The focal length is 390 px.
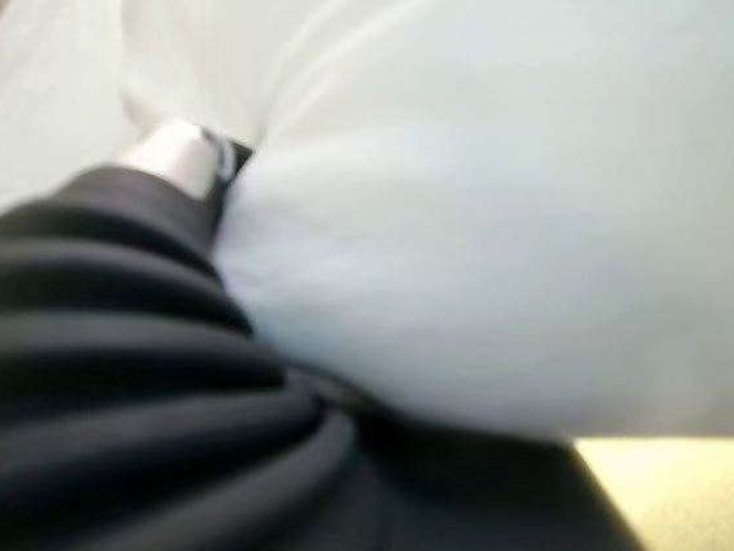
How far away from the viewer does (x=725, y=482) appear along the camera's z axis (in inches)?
15.78

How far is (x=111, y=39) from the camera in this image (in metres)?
0.368

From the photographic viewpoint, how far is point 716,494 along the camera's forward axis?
0.398m

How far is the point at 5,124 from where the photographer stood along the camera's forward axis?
339 millimetres

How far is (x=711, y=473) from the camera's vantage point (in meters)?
0.406

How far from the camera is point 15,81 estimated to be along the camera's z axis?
374 mm

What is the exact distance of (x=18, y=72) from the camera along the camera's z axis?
1.257ft

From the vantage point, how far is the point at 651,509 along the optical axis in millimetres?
402

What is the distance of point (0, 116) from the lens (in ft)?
1.142
